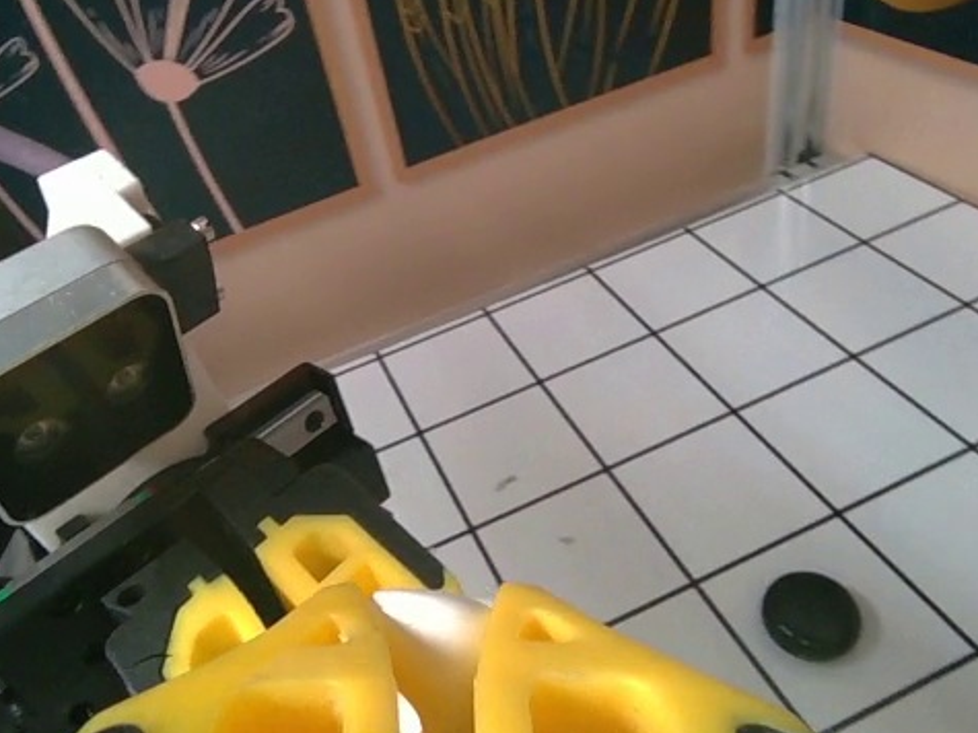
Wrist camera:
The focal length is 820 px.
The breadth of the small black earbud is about 2 inches.
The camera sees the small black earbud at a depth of 17 inches.
